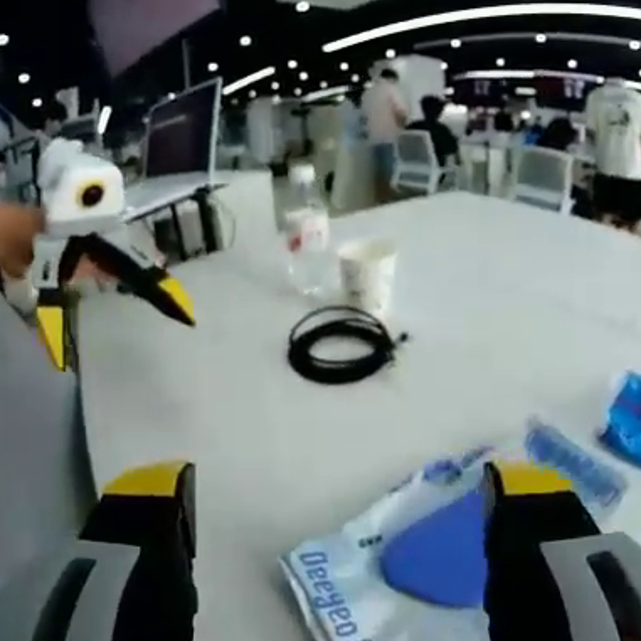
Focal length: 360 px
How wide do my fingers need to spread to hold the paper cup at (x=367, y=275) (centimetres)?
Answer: roughly 5.9 centimetres
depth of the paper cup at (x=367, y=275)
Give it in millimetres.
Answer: roughly 399 millimetres
